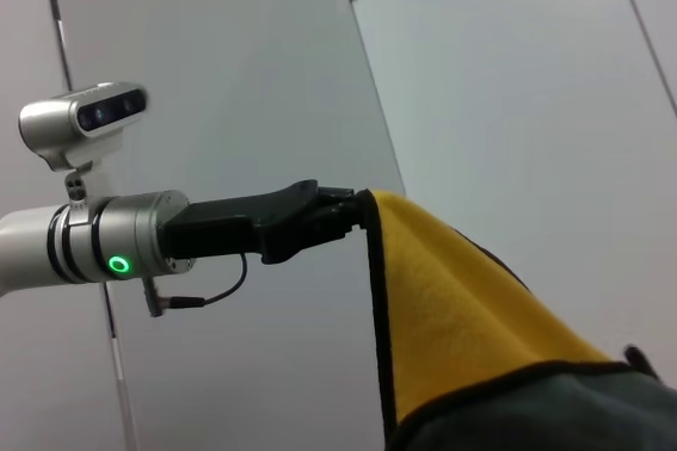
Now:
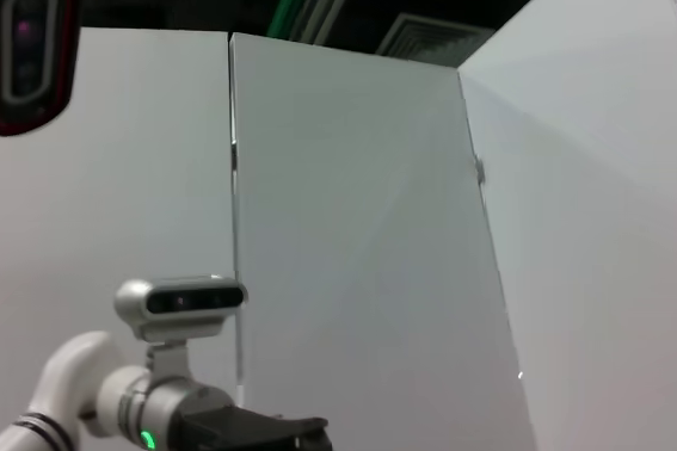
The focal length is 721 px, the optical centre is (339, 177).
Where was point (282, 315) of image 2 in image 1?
[138, 173]
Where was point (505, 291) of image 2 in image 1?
[387, 114]
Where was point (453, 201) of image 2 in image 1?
[322, 24]
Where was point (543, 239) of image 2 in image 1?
[418, 51]
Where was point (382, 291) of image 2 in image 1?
[251, 133]
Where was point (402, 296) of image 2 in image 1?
[274, 135]
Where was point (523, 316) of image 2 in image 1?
[405, 137]
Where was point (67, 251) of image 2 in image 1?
out of view
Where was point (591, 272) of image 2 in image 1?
[466, 79]
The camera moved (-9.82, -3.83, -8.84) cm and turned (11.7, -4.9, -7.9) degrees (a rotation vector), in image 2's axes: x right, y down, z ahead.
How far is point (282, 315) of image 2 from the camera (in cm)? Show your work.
Same point in image 1: (138, 173)
Lens distortion: small
With the camera's turn undone = (138, 173) rotated by (-11.7, 4.9, 7.9) degrees = (193, 297)
Disparity in x = 193 - 282 = -89 px
Pixels from centre = 193 - 339 = -146 px
Depth = (focal length * move right - pixels from centre * move ahead) / disparity = (721 * (-9.82) - (-146) * (-8.84)) / (-89) = (-7080.22 - 1290.64) / (-89) = -8370.86 / (-89) = 94.1 cm
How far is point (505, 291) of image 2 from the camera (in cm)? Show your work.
Same point in image 1: (387, 114)
Lens distortion: small
With the camera's turn undone = (387, 114) rotated by (-11.7, 4.9, 7.9) degrees = (448, 273)
Disparity in x = 448 - 505 = -57 px
Pixels from centre = 448 - 339 = 109 px
Depth = (focal length * move right - pixels from centre * move ahead) / disparity = (721 * (-9.82) - 109 * (-8.84)) / (-57) = (-7080.22 - (-963.56)) / (-57) = -6116.66 / (-57) = 107.3 cm
